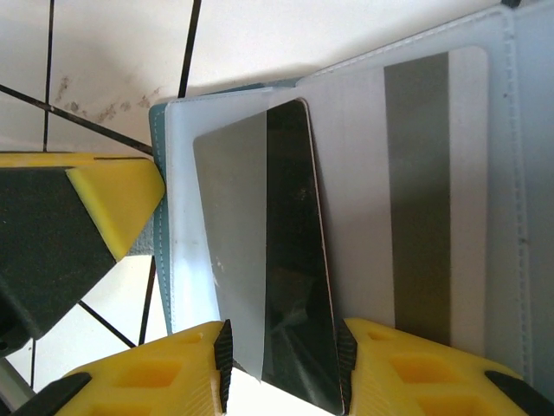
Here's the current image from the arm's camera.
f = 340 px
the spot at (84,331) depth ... 19.8 centimetres
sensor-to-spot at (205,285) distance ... 13.7 centimetres
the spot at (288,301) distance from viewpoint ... 10.9 centimetres
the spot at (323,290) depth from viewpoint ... 10.1 centimetres
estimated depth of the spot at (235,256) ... 12.4 centimetres
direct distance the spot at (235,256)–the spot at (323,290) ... 3.7 centimetres
